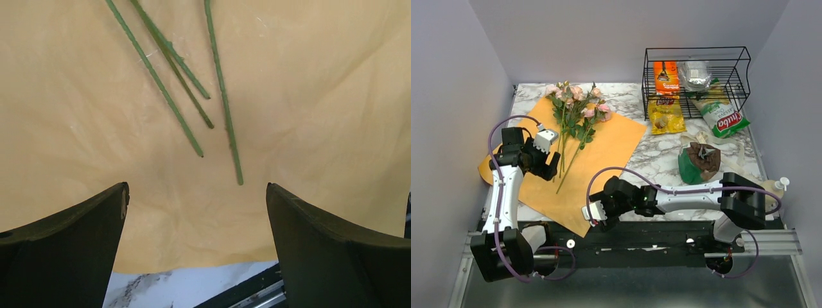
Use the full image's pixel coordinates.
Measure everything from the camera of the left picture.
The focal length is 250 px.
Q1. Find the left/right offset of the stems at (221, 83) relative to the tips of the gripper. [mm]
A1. Right by 21 millimetres.

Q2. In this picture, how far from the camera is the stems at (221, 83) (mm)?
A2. 247 millimetres.

